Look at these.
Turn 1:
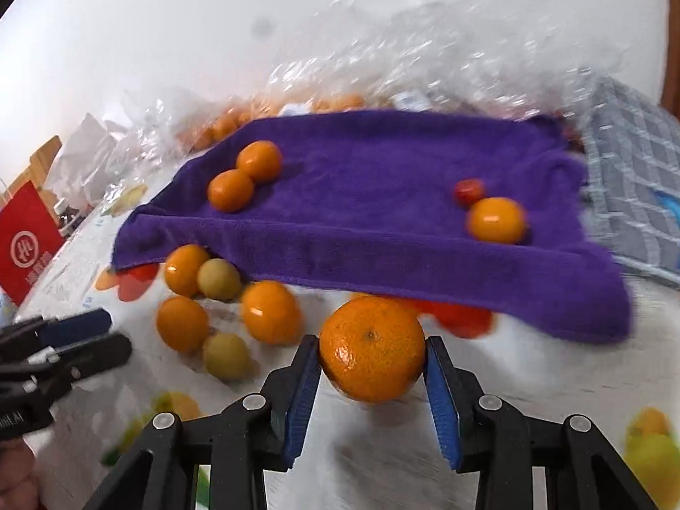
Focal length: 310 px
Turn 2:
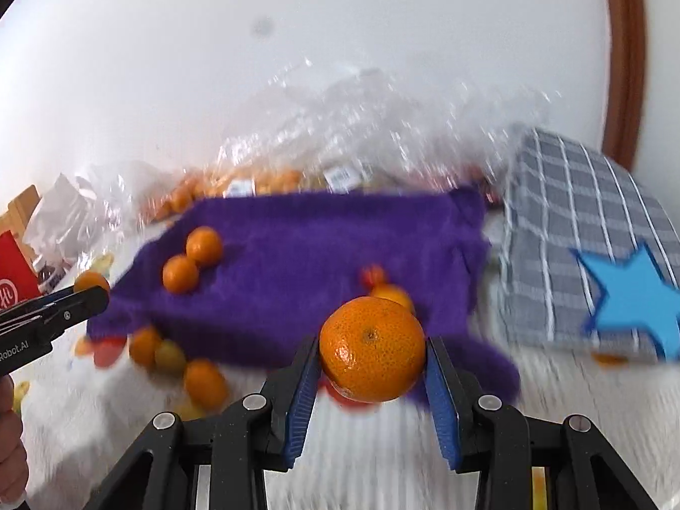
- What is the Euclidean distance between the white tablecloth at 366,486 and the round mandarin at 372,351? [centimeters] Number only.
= 10.1
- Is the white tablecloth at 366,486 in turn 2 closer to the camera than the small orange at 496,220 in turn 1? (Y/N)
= Y
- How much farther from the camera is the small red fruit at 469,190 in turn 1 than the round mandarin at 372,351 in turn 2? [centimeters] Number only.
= 10.4
